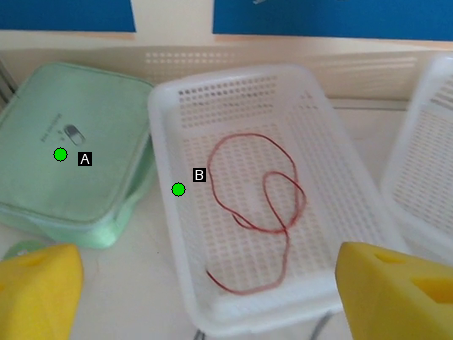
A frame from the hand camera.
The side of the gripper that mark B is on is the left.
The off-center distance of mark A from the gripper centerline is 20.1 cm to the left.
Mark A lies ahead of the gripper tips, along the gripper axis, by 33.1 cm.
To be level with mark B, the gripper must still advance 30.9 cm.
